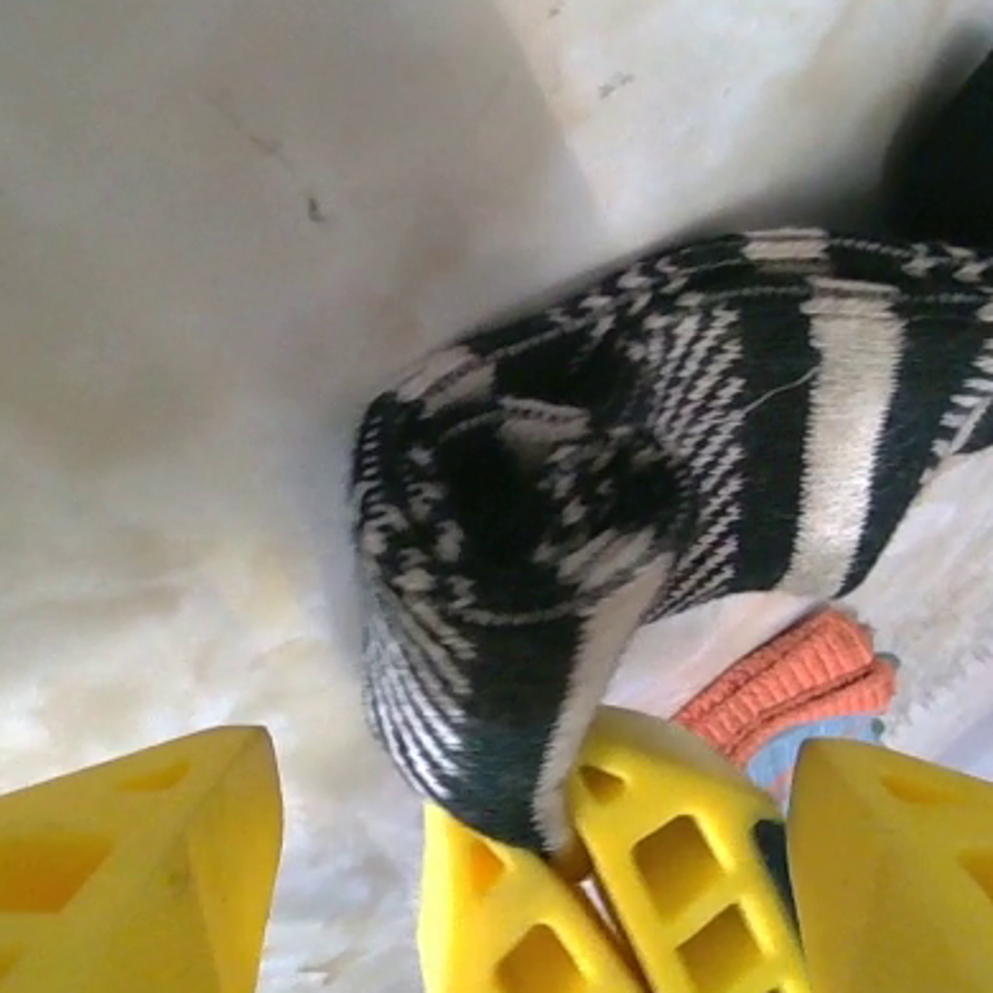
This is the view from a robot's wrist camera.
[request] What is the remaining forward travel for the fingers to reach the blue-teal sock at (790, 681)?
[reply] In the gripper's forward direction, the gap from the tips to the blue-teal sock at (790, 681) measures 12.9 centimeters.
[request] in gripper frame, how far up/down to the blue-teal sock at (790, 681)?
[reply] For the arm to point straight at the blue-teal sock at (790, 681), its up/down shift in gripper coordinates is 9.9 centimeters down.
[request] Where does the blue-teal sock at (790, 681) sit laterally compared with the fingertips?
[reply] The lateral offset of the blue-teal sock at (790, 681) from the gripper fingertips is 6.4 centimeters right.
